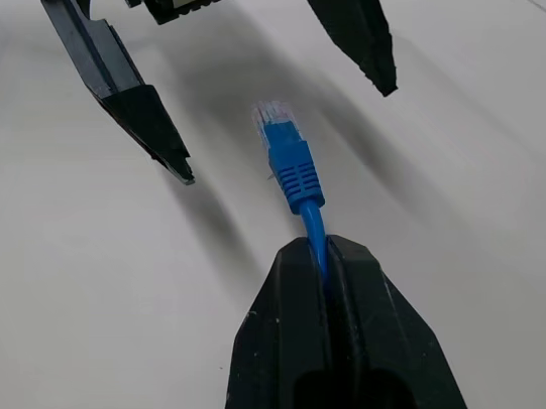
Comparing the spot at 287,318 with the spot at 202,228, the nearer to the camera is the spot at 287,318.
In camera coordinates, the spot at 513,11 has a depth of 26.4 cm.
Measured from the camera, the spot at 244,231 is 17.1 cm away.
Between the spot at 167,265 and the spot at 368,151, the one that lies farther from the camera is the spot at 368,151.
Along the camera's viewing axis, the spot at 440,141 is 20.1 cm out.
